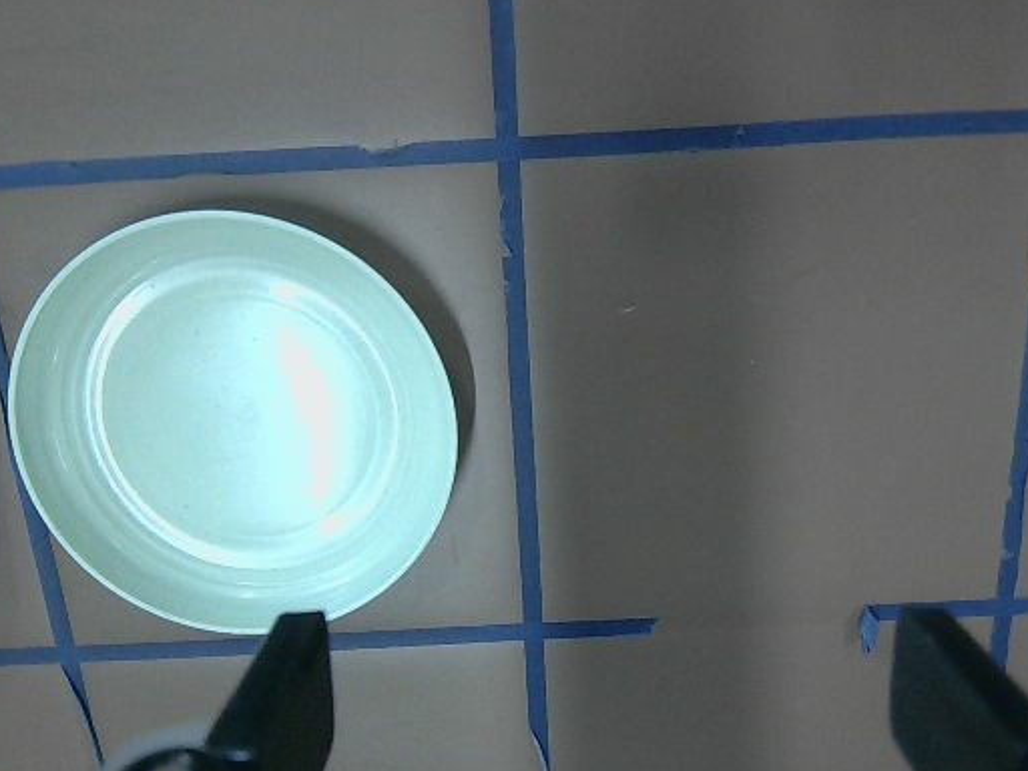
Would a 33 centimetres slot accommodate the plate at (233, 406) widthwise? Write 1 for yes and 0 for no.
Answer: 1
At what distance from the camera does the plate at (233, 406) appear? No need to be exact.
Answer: Roughly 43 centimetres.
